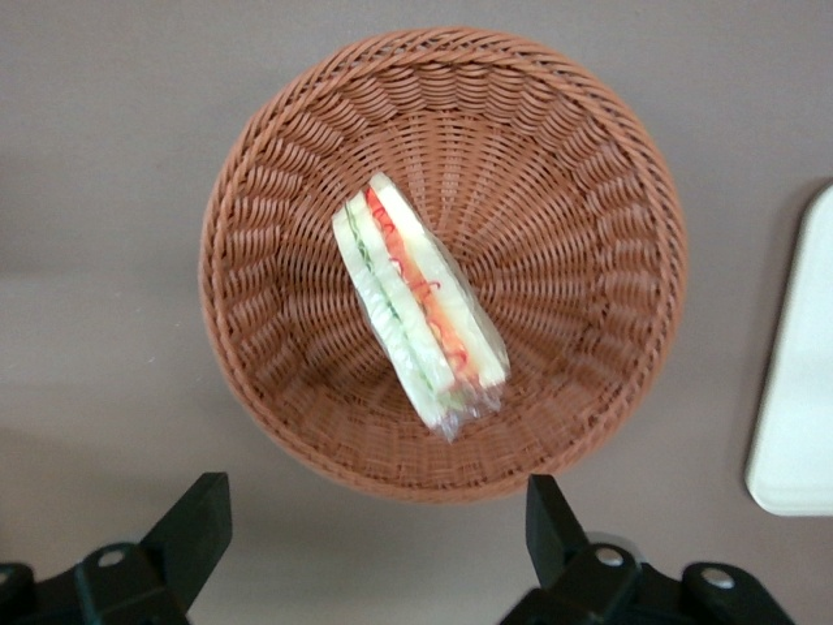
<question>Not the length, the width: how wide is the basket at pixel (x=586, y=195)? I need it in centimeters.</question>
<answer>28.6 centimeters</answer>
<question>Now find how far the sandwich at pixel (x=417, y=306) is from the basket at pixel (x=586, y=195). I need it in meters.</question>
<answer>0.145 meters</answer>
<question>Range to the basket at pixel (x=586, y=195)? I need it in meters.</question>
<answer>0.327 meters</answer>
